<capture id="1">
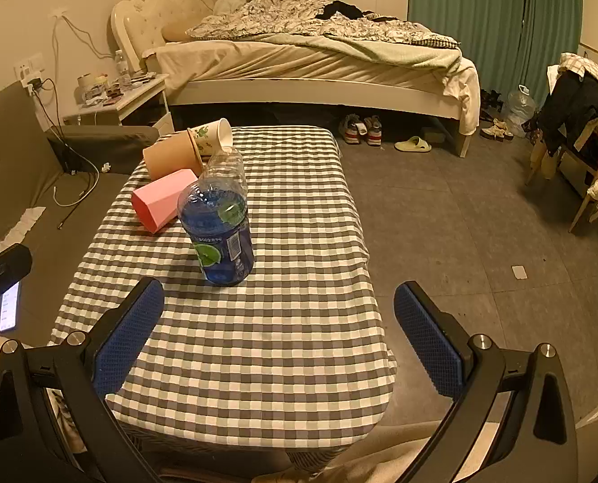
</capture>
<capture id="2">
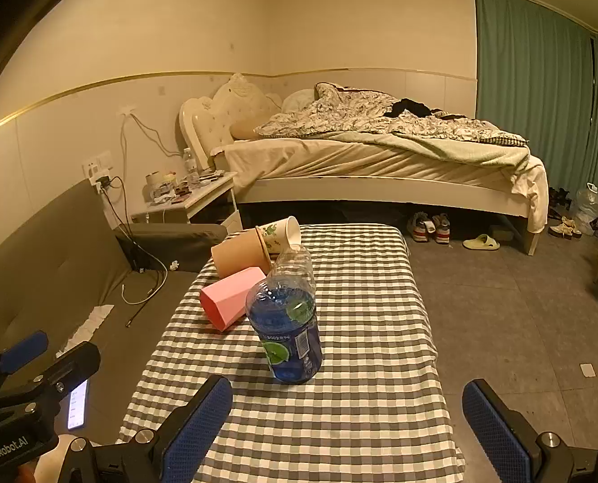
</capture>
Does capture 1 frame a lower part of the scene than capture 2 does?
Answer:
yes
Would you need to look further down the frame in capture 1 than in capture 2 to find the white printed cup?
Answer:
no
